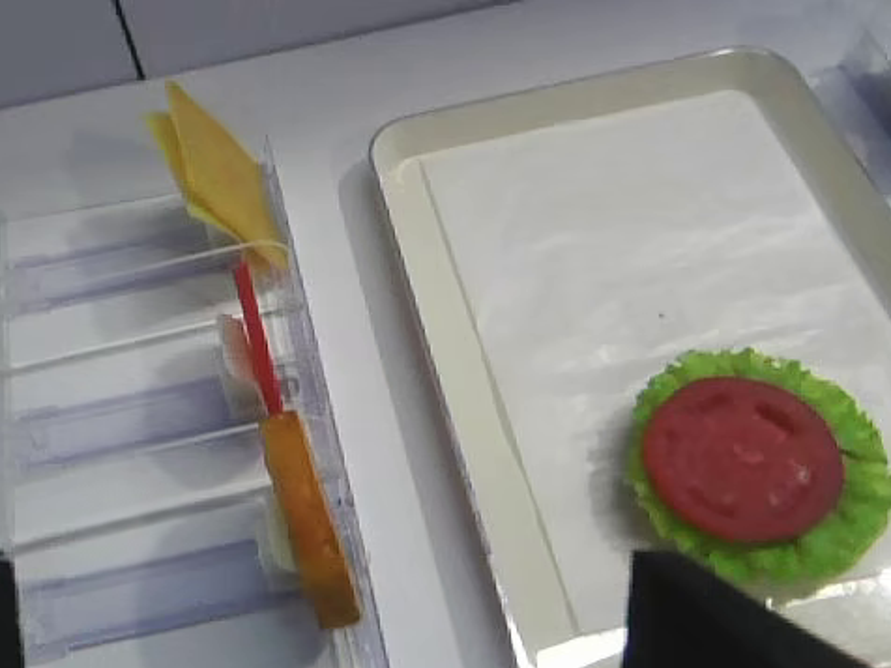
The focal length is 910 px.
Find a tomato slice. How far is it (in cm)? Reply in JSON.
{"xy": [740, 457], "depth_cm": 41.4}
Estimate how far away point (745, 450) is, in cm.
41.5
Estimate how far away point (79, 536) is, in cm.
46.1
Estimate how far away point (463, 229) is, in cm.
52.9
